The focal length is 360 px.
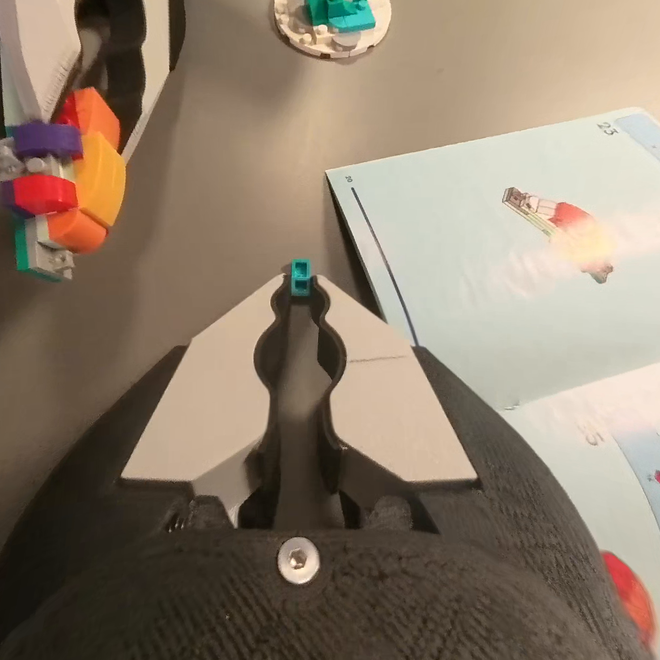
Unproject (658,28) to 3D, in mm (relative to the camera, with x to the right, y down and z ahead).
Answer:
(190, -176, 216)

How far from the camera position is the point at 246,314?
0.351 ft

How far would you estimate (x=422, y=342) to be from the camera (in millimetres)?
141

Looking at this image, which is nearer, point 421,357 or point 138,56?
point 421,357

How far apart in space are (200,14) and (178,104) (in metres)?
0.062

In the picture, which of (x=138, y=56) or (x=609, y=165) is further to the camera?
(x=609, y=165)

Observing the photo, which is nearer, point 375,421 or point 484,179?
point 375,421

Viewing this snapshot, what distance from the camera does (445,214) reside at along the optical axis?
161 millimetres

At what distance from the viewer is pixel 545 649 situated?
47 mm

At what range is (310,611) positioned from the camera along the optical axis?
0.047 m

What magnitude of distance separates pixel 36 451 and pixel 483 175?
21.9 cm

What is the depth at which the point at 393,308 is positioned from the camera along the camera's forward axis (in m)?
0.142

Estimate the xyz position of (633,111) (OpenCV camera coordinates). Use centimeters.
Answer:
(15.9, -11.5, 19.6)

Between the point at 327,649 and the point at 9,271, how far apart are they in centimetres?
17.6

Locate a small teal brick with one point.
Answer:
(300, 276)

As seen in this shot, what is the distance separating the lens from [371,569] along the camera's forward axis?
0.169ft

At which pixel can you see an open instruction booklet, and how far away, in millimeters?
[547, 276], 153 millimeters

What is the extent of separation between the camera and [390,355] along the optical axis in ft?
0.311

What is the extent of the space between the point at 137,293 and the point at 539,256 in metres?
0.168
